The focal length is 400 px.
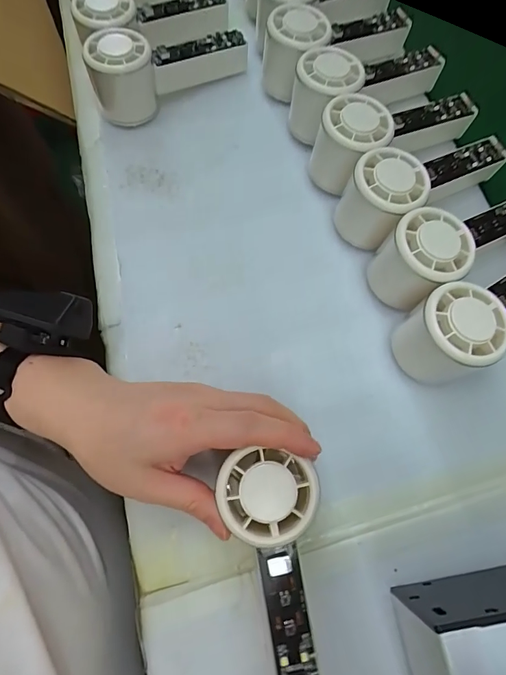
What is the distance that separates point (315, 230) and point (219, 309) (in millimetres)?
107

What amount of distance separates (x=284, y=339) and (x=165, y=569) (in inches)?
7.11

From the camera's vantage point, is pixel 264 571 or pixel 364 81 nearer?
pixel 264 571

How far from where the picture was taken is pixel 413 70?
0.37 metres

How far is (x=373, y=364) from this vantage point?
1.025ft

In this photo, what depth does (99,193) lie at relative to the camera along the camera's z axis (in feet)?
1.20

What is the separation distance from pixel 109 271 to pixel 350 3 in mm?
359

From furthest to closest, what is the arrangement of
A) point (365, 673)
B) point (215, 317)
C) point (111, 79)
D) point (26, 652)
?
point (111, 79) > point (215, 317) > point (365, 673) > point (26, 652)

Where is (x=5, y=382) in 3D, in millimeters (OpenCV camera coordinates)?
(-156, 28, 256)

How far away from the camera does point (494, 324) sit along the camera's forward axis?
0.839 ft

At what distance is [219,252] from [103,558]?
248 mm

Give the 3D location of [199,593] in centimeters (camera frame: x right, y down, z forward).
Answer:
(-3.4, 16.3, 25.8)

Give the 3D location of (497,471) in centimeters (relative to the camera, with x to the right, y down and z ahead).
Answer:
(16.7, 9.1, 27.6)

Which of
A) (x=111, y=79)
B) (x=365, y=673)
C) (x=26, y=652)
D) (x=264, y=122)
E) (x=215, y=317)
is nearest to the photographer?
(x=26, y=652)

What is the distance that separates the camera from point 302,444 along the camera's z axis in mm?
220

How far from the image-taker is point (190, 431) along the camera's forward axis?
0.723 feet

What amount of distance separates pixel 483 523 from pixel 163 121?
1.385 ft

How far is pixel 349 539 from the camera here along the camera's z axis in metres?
0.26

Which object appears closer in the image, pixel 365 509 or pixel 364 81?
pixel 365 509

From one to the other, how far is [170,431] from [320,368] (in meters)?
0.14

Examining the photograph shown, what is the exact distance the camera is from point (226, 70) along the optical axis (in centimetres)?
40.0

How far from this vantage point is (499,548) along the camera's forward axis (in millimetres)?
261

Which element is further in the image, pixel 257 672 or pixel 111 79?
pixel 111 79
